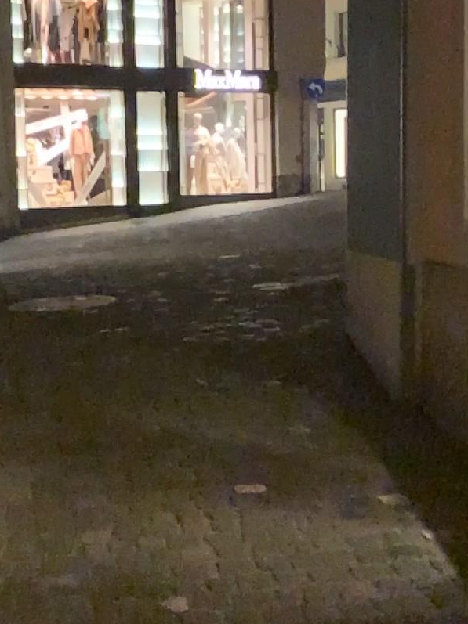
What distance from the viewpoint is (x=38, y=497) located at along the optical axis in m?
4.19

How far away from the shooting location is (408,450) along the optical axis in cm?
465

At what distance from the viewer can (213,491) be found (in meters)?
4.25

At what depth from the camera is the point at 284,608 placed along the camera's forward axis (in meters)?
3.33

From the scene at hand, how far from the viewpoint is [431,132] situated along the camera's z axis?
4.83 metres

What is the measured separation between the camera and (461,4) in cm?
462

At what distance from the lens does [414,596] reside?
3.38 metres

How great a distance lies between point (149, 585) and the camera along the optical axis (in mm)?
3482
